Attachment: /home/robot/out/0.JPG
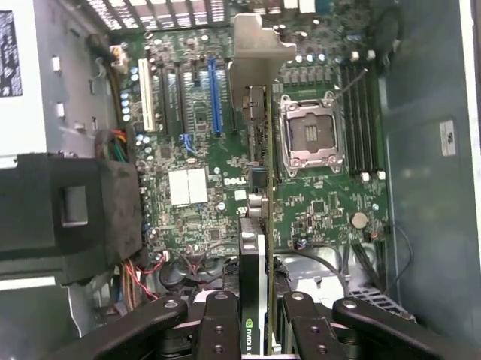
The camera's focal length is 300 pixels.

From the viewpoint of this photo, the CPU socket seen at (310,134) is 36.8cm away.
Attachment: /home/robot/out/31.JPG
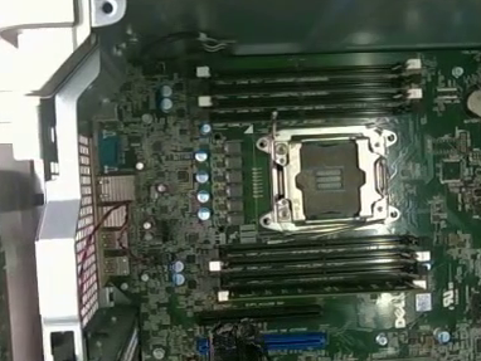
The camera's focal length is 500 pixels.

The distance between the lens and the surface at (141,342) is 35.3cm.
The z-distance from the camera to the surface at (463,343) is 37.4cm.
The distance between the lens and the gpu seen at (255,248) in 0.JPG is 13.1cm.
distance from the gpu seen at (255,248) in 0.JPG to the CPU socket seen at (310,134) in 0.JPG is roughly 26.5cm
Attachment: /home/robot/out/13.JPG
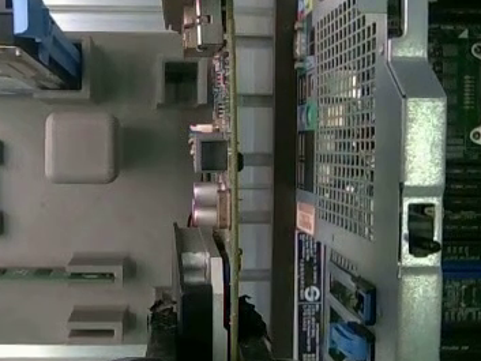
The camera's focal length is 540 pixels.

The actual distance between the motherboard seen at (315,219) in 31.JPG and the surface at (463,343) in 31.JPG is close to 14.9cm.
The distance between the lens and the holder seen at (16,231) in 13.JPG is 34.3cm.
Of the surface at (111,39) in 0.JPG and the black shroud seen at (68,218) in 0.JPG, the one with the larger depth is the surface at (111,39) in 0.JPG.
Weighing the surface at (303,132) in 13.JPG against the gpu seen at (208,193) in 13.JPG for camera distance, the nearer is the gpu seen at (208,193) in 13.JPG.
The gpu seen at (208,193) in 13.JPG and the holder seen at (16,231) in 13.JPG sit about 23.7cm from each other.
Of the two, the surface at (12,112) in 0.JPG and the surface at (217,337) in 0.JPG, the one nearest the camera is the surface at (217,337) in 0.JPG.
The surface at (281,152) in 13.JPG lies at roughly 35.6cm from the camera.
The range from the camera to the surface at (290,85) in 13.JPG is 35.2cm.
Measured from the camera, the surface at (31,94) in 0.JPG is 21.9cm away.
